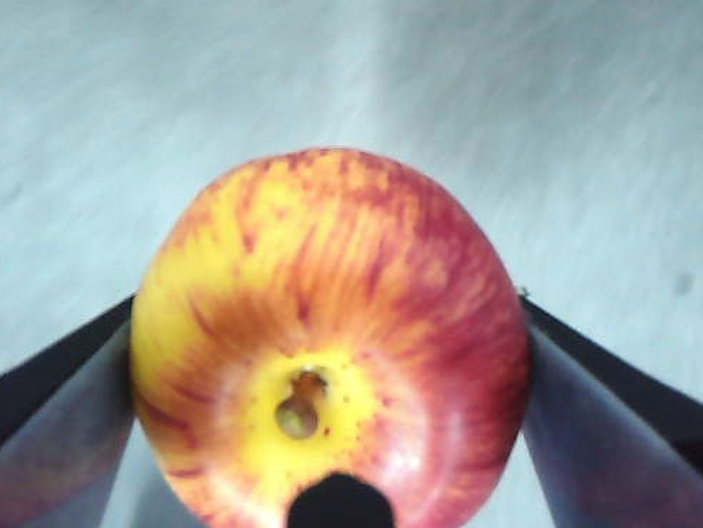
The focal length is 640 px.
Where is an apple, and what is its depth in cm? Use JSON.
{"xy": [328, 325], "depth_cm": 9.4}
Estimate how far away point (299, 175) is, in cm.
10.1
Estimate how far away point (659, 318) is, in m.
0.220
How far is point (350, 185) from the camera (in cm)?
10.0
